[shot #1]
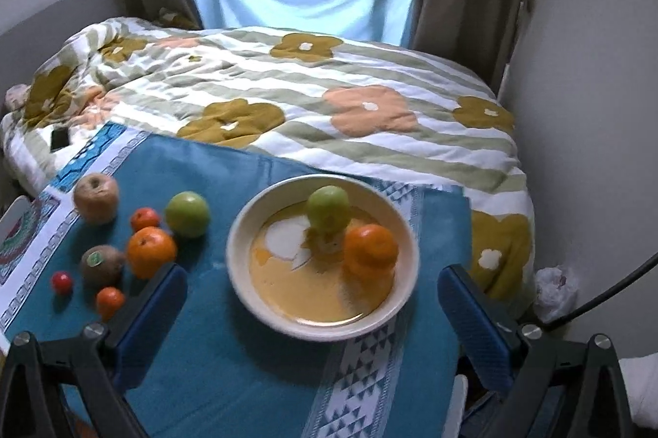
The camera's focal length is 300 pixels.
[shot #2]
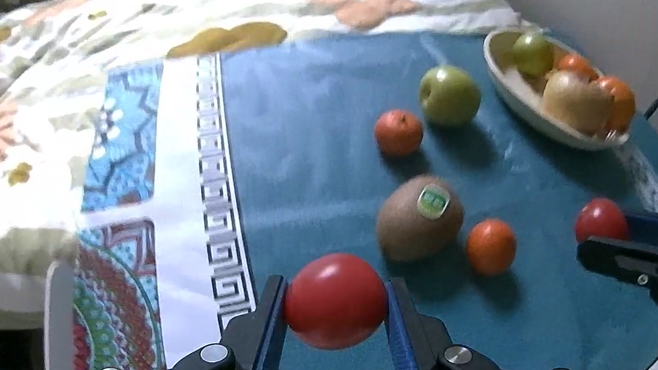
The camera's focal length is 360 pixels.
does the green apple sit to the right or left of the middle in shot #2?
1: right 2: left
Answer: 1
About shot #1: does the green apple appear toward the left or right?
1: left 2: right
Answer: 1
